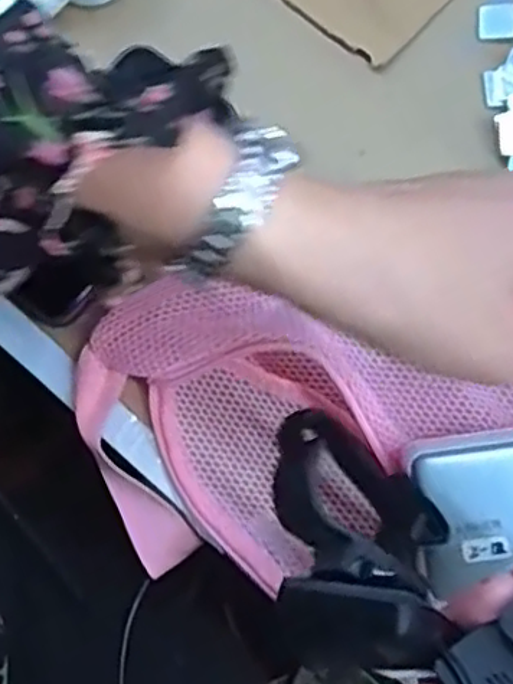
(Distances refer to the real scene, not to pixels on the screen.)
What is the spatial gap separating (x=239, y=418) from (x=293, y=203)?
0.180 meters

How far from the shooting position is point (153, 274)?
39.3 cm

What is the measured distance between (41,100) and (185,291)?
0.551 feet

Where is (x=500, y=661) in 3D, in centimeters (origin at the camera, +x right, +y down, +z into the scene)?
(7.9, 10.4, 28.1)

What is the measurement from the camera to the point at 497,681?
276mm

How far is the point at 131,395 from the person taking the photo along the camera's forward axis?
1.309 feet

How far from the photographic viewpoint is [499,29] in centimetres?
44.8

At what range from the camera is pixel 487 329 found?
0.811ft

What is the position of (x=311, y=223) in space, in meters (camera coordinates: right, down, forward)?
(0.016, -0.035, 0.235)

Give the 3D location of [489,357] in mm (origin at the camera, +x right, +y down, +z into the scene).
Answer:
(70, 4, 255)

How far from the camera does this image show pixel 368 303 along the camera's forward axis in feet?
0.790

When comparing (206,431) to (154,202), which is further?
(206,431)

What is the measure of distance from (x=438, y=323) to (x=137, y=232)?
0.308ft

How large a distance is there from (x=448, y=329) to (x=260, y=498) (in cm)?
17.8

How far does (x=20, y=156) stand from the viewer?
228 mm

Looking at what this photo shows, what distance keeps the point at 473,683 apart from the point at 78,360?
8.77 inches

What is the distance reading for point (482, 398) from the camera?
38.6 centimetres

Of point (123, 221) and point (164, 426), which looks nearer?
point (123, 221)

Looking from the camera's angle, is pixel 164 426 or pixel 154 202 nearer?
pixel 154 202

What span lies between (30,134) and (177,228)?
2.00 inches

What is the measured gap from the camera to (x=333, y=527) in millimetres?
313
